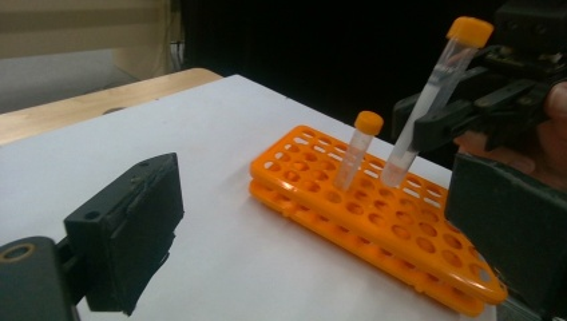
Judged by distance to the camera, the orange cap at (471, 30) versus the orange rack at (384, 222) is closer.
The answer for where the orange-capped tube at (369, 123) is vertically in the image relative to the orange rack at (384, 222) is up.
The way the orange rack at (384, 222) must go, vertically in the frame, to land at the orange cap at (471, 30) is up.
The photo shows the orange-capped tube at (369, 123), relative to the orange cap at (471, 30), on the left.
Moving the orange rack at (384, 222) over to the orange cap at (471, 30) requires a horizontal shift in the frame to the right.
